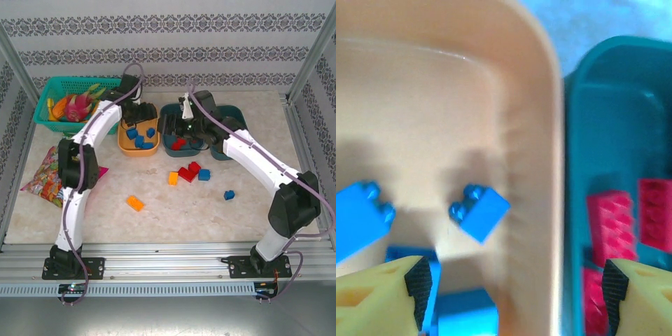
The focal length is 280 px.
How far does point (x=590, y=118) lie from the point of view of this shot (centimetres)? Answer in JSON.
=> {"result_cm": 23.7}
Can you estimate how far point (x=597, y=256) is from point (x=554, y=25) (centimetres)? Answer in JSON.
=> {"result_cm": 19.9}
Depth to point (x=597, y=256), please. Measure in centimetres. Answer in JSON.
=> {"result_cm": 23.5}
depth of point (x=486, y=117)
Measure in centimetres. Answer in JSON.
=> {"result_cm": 20.2}
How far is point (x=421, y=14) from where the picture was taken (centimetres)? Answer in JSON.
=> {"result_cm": 15.4}
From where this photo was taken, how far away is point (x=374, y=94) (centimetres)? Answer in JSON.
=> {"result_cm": 17.7}
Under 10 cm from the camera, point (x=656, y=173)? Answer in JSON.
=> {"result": false}
